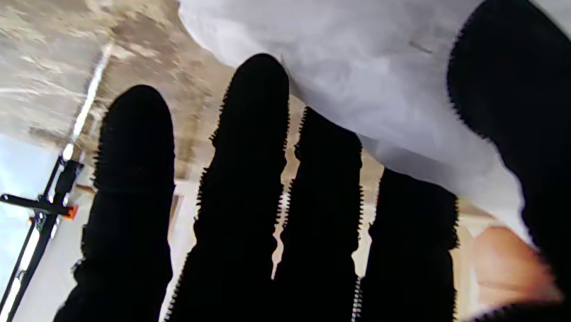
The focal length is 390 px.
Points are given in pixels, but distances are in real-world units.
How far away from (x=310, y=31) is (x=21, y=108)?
10.21 inches

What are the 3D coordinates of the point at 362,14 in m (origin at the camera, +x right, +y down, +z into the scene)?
(0.018, -0.034, 0.087)

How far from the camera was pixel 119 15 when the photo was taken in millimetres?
135

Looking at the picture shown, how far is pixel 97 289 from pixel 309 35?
7.6 cm

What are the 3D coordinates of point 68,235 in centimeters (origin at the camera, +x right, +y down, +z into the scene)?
(-36.5, 12.2, 67.7)

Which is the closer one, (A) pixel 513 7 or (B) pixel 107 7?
(A) pixel 513 7

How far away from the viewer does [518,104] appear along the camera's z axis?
6.0 cm

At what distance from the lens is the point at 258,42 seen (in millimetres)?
103

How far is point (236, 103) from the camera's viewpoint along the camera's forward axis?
0.321 ft

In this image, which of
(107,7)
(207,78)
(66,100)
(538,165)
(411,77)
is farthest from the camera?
(66,100)

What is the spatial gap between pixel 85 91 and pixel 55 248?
0.57 m

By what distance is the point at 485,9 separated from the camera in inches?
2.87

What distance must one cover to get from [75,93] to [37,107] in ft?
0.20

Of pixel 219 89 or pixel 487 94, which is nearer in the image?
pixel 487 94

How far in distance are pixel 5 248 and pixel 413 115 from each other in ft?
5.59

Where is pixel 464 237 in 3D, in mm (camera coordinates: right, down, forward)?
(180, 76, 390)

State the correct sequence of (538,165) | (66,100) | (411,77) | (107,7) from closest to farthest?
(538,165)
(411,77)
(107,7)
(66,100)

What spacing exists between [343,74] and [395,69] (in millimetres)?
13

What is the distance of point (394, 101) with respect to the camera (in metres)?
0.09

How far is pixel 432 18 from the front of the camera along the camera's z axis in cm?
8.5

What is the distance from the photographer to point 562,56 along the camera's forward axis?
0.06m

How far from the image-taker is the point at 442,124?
9.2 cm

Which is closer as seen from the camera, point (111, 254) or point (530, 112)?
point (530, 112)
